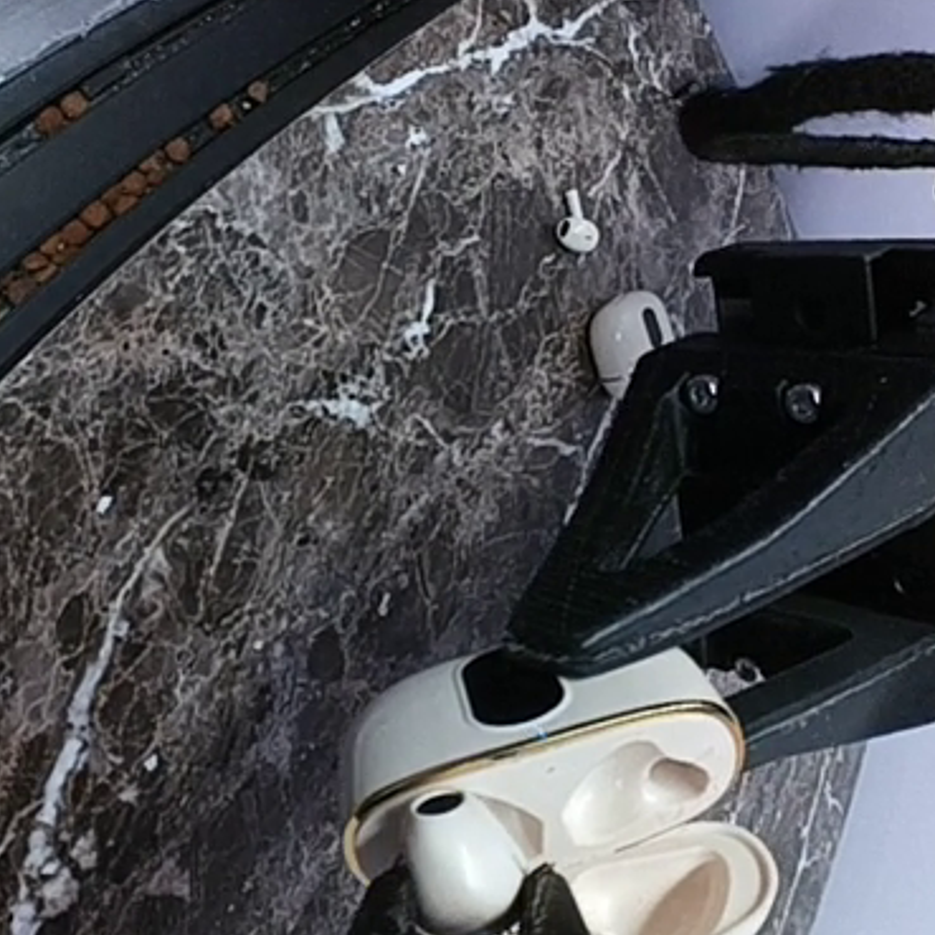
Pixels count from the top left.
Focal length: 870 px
1. Which horizontal direction in the frame should the gripper slide to get away from the white charging case at (x=601, y=784)?
Left.
2. Which vertical direction in image space increases the gripper's clearance from the white earbud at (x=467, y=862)?
Down.
